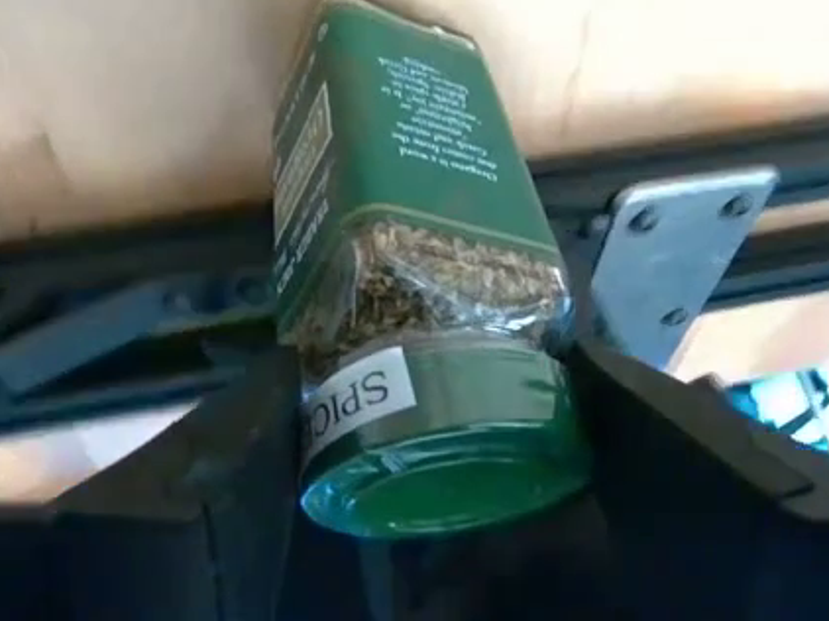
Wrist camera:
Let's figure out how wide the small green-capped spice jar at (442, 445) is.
3.8 cm
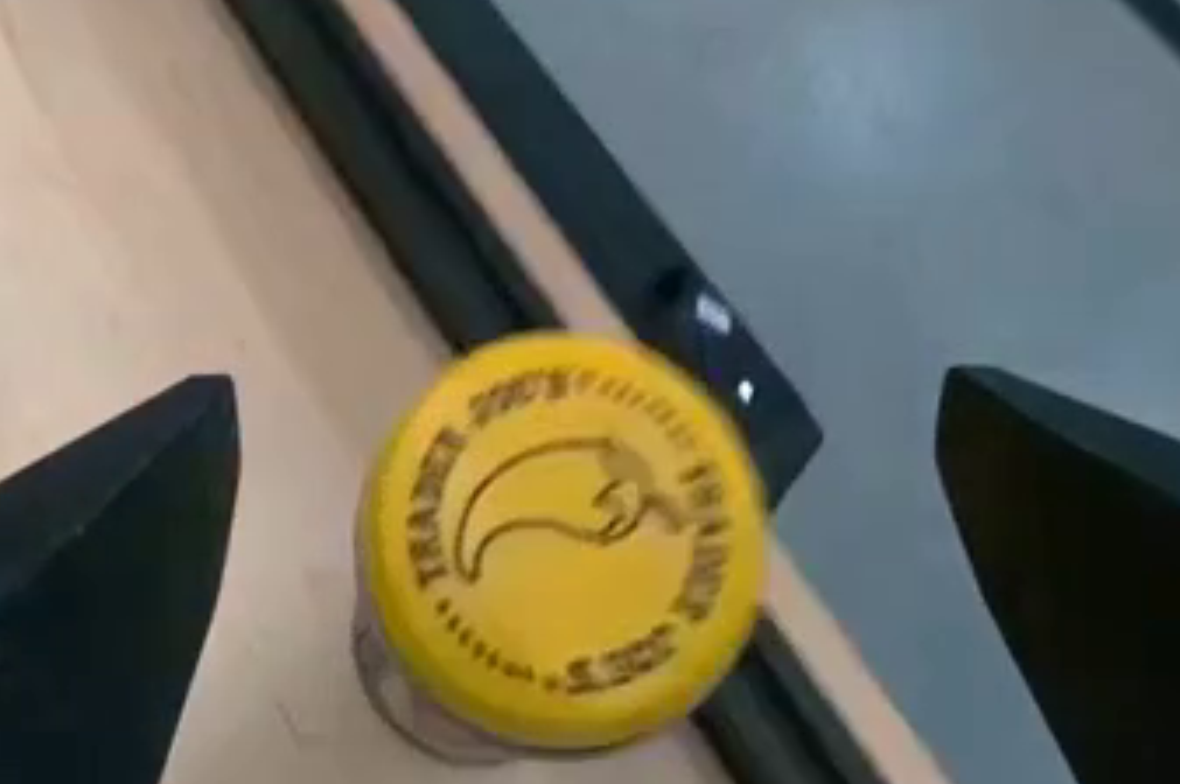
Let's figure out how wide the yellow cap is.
4.8 cm
